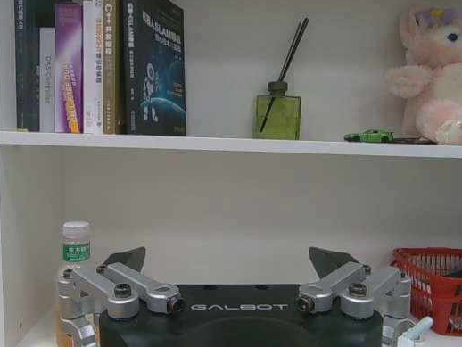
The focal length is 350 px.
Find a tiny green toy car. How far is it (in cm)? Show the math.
Position in the image: (369, 136)
Endpoints: (343, 136), (393, 136)
Size in pixels = 393 - 343 = 50 px
Actual size ≈ 8.4 cm
Distance from the camera = focal length * actual size / size in pixels = 350 * 8.4 / 50 = 58.8 cm
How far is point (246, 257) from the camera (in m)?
0.775
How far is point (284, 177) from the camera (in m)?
0.759
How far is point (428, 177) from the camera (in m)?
0.769
